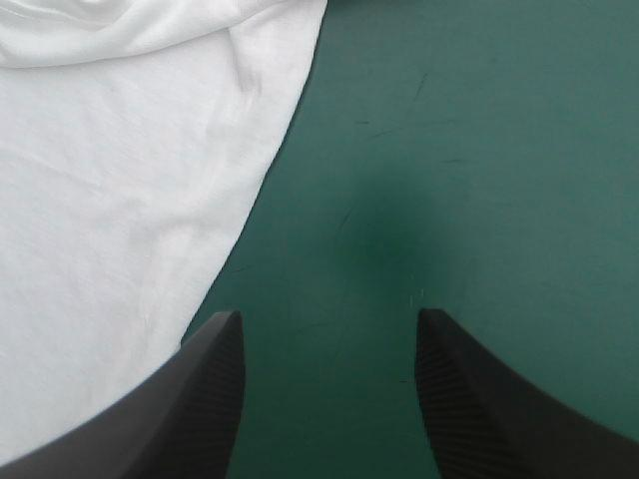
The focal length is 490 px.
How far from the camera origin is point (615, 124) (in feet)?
0.827

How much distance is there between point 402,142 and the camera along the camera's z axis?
26.6 centimetres

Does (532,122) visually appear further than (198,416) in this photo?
Yes

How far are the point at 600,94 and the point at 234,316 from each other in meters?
0.229

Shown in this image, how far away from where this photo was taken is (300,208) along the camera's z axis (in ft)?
0.900

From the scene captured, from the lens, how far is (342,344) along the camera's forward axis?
0.906 feet

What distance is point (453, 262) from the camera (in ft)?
0.873

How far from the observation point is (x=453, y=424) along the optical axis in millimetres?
93

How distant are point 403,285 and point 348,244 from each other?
0.037m

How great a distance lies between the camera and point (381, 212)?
269 mm

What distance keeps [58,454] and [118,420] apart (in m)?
0.010

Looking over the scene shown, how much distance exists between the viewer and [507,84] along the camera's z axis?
25.8 cm

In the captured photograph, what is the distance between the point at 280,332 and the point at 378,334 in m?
0.056

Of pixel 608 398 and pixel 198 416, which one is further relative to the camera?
pixel 608 398

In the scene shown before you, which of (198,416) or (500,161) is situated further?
(500,161)

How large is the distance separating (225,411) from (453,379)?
4.7 centimetres

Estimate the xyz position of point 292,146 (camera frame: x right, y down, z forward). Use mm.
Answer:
(-15, -39, 273)

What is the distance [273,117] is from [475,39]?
11.4 centimetres

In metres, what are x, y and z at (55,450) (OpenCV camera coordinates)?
(-0.035, 0.031, 0.067)

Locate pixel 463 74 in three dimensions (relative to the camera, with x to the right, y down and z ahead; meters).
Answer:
(0.076, -0.075, 0.261)

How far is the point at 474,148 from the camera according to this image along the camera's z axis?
26.2 centimetres
